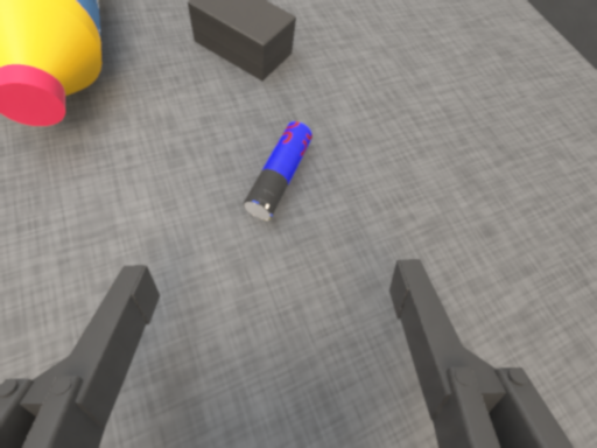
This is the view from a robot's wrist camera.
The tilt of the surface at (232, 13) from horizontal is 0 degrees.
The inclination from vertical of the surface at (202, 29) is 0 degrees.
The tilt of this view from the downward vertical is 26 degrees.
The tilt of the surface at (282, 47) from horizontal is 90 degrees.
